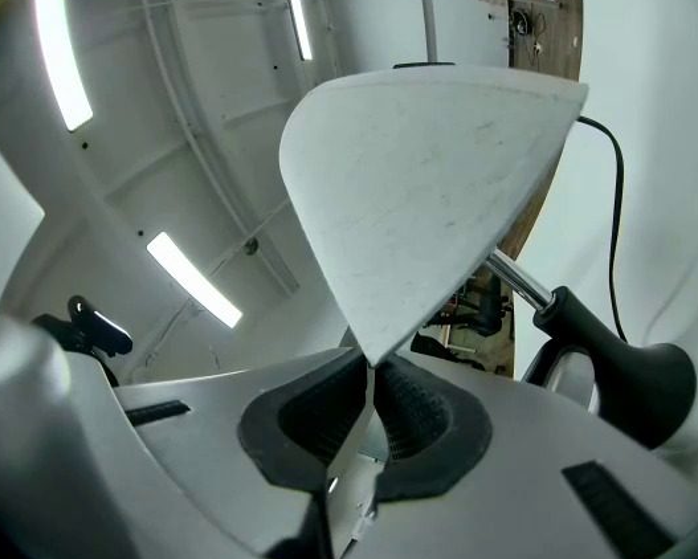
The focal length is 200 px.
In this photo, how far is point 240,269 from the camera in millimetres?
2818

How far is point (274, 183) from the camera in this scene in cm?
286.7

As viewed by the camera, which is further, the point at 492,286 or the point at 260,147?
the point at 260,147

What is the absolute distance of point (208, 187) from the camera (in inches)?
80.87

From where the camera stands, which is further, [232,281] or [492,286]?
[232,281]

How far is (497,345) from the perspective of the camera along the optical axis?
7.160ft

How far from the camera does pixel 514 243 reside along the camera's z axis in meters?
2.199

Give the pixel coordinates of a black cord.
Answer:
[619,186]

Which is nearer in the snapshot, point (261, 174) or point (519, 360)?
point (519, 360)

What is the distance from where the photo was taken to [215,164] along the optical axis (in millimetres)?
1972

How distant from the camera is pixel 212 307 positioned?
179.7 cm

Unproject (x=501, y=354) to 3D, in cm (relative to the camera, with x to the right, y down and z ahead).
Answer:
(178.8, 96.4, 197.6)

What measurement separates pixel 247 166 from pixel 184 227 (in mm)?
1147

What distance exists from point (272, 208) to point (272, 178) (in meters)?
0.480

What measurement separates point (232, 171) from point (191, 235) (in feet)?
3.005

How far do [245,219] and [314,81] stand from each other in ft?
8.861

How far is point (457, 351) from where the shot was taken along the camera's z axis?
11.165 feet

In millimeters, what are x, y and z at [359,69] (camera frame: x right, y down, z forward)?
(87, -3846, 2507)
